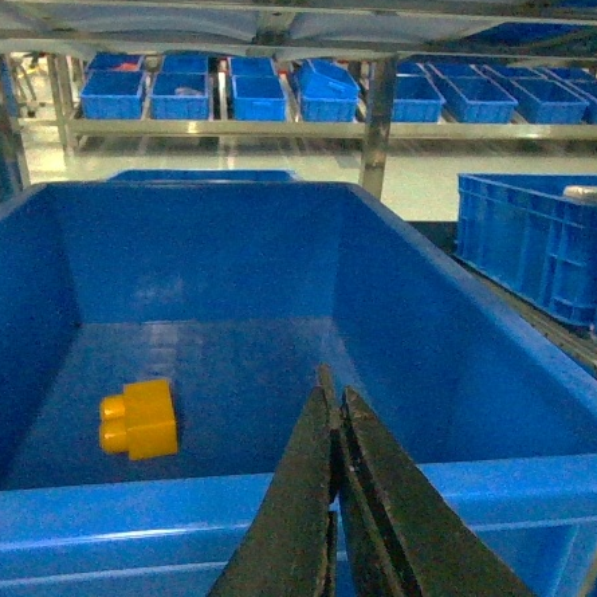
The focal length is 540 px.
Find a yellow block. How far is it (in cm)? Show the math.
Pixel: (140, 421)
Edges: (130, 383), (142, 458)
Apparent size = √((142 - 130)² + (458 - 383)²) = 76 px
Real size ≈ 6.5 cm
Distance from the camera = focal length × real size / apparent size = 540 × 6.5 / 76 = 46.2 cm
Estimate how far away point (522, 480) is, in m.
0.18
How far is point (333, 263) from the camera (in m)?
0.65
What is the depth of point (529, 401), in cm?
25.9
